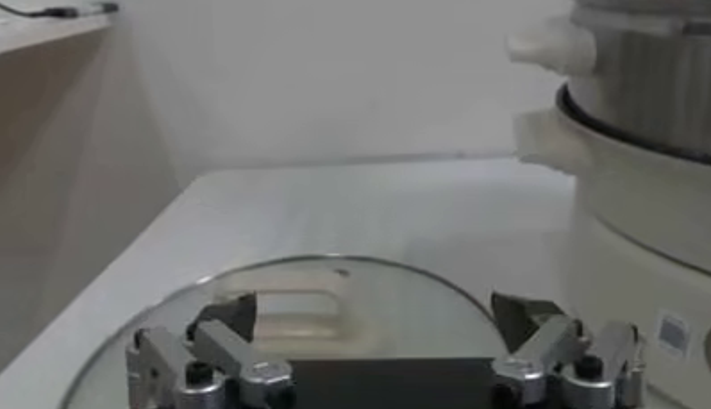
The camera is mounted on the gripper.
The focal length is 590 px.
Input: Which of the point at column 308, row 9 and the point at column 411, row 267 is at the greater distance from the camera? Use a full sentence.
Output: Seen from the camera, of the point at column 308, row 9 and the point at column 411, row 267 the further one is the point at column 308, row 9.
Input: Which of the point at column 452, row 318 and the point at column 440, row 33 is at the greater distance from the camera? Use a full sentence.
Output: Seen from the camera, of the point at column 452, row 318 and the point at column 440, row 33 the further one is the point at column 440, row 33.
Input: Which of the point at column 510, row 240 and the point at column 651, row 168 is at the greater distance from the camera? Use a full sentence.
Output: Seen from the camera, of the point at column 510, row 240 and the point at column 651, row 168 the further one is the point at column 510, row 240.
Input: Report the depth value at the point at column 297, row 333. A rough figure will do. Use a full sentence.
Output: The distance between the lens and the point at column 297, row 333 is 14 inches.
